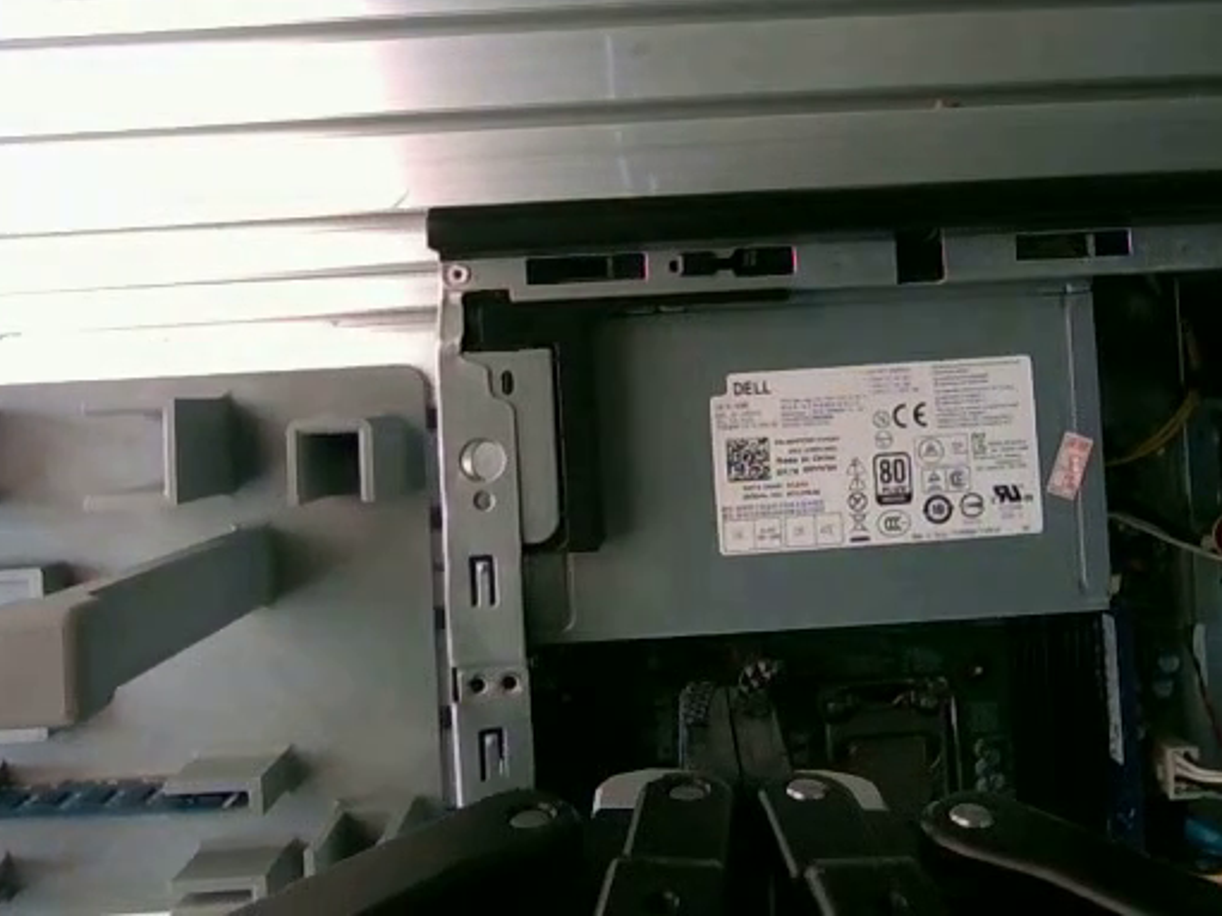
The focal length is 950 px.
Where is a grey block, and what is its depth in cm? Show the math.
Location: (340, 455)
Endpoints: (288, 461), (407, 457)
Apparent size = sqrt((407 - 288)^2 + (461 - 457)^2) = 119 px
Real size: about 4.4 cm
Depth = focal length * real size / apparent size = 950 * 4.4 / 119 = 35.1 cm
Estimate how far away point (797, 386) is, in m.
0.224
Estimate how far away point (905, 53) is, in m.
0.387
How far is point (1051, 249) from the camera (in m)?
0.217
